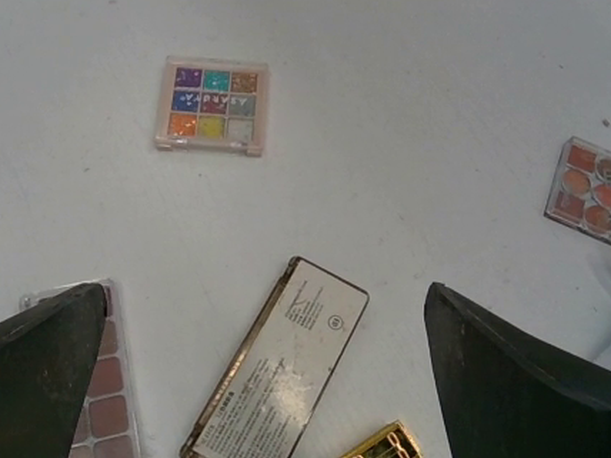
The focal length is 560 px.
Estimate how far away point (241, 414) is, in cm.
29.4
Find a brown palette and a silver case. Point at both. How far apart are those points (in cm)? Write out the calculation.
Brown palette: at (109, 435), depth ≈ 28.9 cm
Silver case: at (276, 380), depth ≈ 30.3 cm
Difference in the image plane ≈ 9.0 cm
Depth difference = 30.3 − 28.9 = 1.4 cm
Distance = √(difference in the image plane² + depth difference²) = √(9.0² + 1.4²) = 9.1 cm
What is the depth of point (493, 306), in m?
0.341
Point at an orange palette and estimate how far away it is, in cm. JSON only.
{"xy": [604, 190], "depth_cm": 37.6}
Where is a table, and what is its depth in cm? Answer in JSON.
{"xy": [473, 59], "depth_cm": 42.2}
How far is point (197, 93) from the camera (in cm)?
38.3
